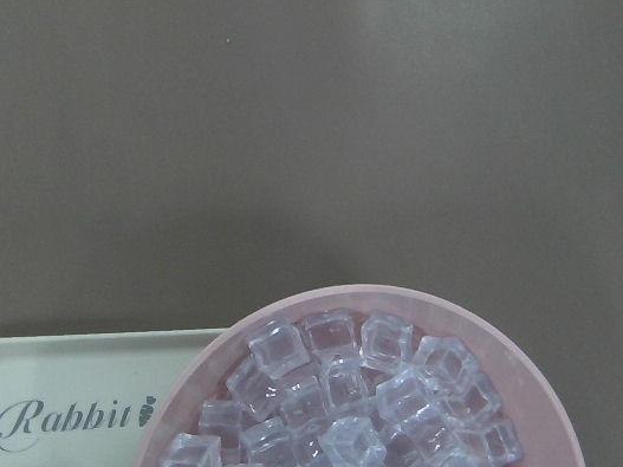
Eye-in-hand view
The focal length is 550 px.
Estimate the distance from the camera to pixel (71, 124). Give it in inches. Digits only.
Answer: 12.9
Is pixel (475, 339) or is pixel (436, 137) the farther one from the camera?
Answer: pixel (436, 137)
Guess how far pixel (180, 238) is from the lens. Give it in inches. Digits only.
Answer: 12.9
i need the depth for pixel (579, 436)
Give it in inches. Digits only.
Answer: 13.7
What's the 3D distance pixel (43, 79) to pixel (579, 436)? Give it in inches. Digits only.
Answer: 15.7
Answer this for the image: pixel (43, 79) closer to the camera than pixel (355, 302)?
Answer: No
